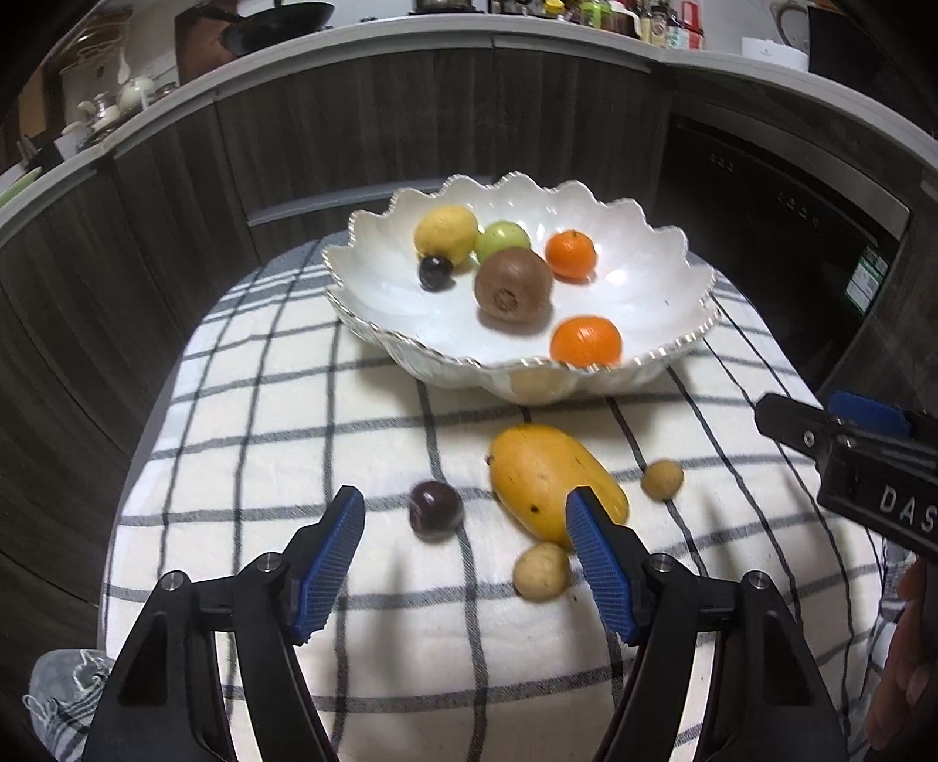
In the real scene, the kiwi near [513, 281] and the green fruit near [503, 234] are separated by 7 centimeters, point to point.
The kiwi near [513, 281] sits 23 centimeters from the camera.
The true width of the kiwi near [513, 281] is 5 centimeters.
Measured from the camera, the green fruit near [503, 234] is 27 centimeters away.
